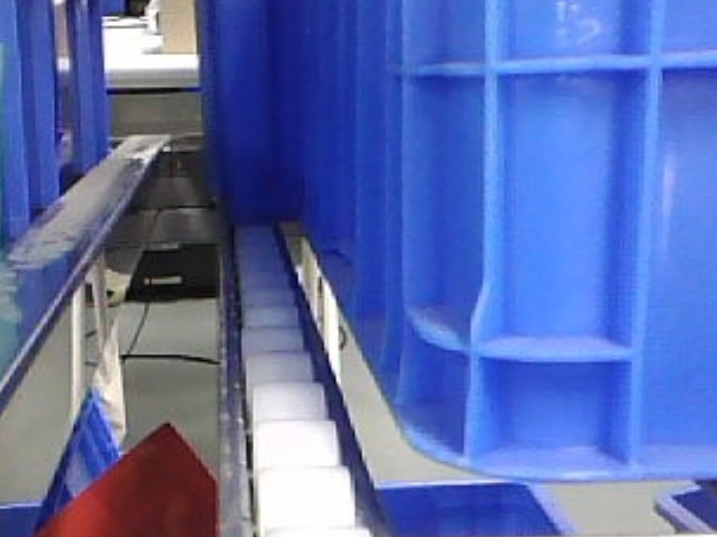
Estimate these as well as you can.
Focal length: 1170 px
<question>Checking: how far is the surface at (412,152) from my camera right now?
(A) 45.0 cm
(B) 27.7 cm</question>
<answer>B</answer>
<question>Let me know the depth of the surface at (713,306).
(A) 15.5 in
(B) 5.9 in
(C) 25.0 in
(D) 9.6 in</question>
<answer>D</answer>
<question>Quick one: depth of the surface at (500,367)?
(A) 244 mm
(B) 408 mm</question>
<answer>A</answer>
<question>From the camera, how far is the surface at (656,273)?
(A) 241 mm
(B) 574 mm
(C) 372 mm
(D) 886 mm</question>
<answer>A</answer>
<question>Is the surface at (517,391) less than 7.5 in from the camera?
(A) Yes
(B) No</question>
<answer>B</answer>
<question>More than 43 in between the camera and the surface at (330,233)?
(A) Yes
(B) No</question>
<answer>B</answer>
